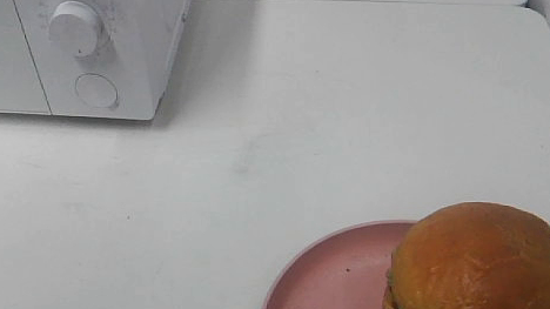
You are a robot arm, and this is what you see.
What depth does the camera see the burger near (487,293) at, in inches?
Around 10.9 inches.
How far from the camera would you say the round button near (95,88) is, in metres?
Around 0.497 metres.
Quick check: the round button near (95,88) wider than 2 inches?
No.
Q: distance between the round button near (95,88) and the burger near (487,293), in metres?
Around 0.359 metres.
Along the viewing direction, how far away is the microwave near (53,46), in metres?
Around 0.468 metres.
